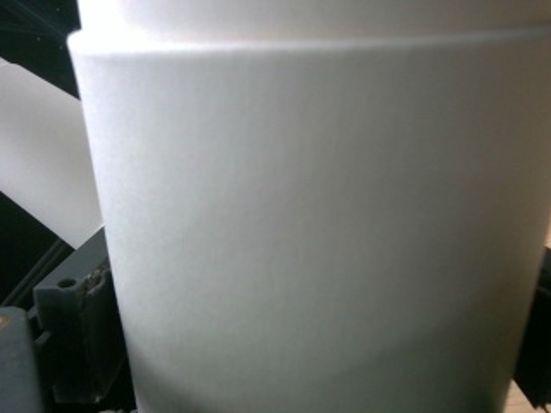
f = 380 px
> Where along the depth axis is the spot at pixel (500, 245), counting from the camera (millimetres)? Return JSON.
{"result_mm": 52}
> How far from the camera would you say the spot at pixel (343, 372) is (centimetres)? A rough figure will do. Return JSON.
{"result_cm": 5}
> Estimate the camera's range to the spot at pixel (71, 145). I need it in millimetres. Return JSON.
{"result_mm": 206}
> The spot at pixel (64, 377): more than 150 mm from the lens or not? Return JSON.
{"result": false}
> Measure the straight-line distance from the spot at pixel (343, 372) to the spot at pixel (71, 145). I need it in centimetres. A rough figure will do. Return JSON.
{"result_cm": 20}
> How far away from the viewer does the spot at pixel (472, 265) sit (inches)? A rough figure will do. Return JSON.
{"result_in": 2}
